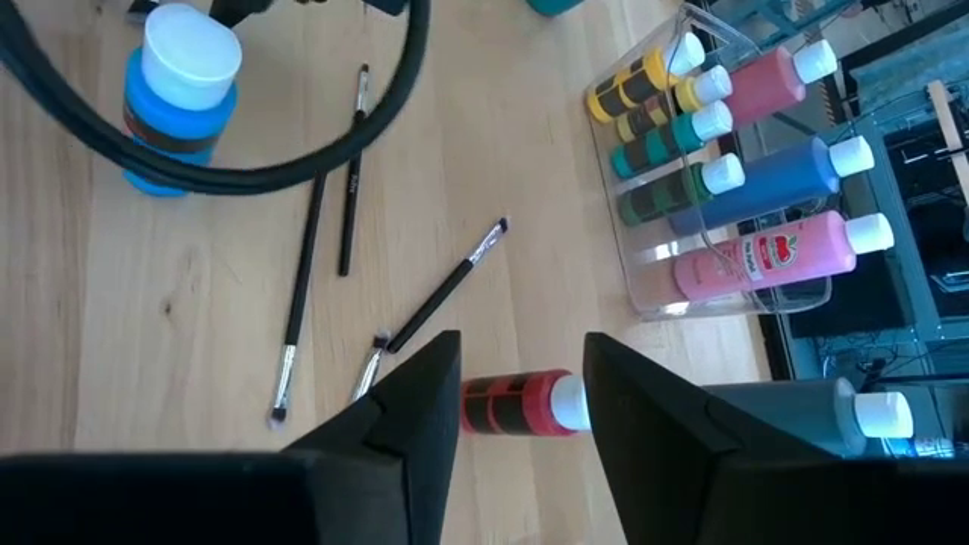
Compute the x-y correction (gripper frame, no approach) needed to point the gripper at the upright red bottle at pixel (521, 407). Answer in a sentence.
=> To center the upright red bottle at pixel (521, 407) on the tool axis, the gripper moves 0.9 cm to the right and 9.9 cm down.
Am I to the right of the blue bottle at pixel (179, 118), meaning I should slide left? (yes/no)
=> Yes
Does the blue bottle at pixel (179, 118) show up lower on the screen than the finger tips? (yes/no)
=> No.
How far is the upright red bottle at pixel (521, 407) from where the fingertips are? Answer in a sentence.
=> The upright red bottle at pixel (521, 407) lies roughly 15.2 cm from the fingertips.
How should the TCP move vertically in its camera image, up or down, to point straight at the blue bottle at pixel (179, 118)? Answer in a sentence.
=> In the wrist camera image, pointing straight at the blue bottle at pixel (179, 118) requires the gripper to move up.
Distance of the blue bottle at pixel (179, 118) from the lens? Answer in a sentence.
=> The z-distance from the camera to the blue bottle at pixel (179, 118) is 17.1 cm.
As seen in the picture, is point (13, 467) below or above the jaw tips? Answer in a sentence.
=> Point (13, 467) appears below the jaw tips in the picture.
